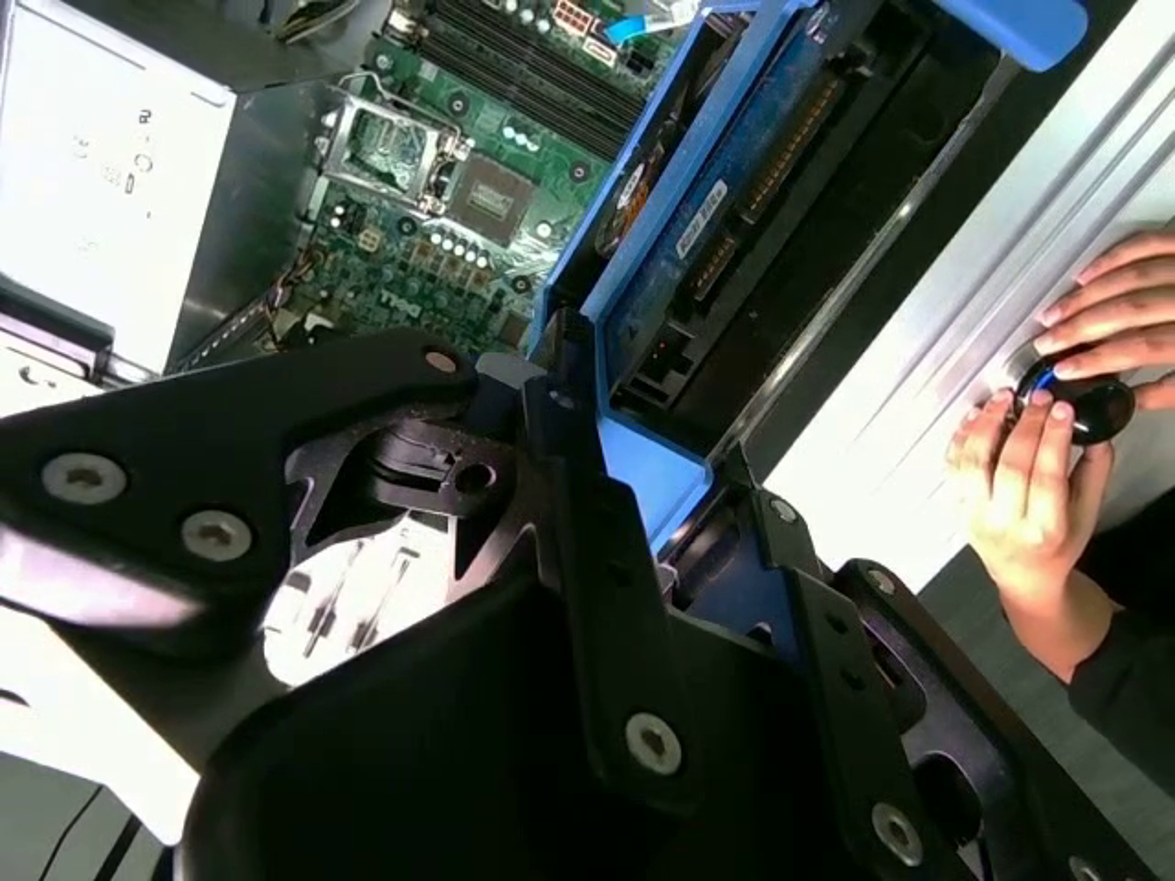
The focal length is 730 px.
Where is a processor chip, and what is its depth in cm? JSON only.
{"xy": [491, 200], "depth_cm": 41.6}
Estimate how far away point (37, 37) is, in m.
0.254
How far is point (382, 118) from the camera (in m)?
0.393
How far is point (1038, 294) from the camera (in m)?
0.463
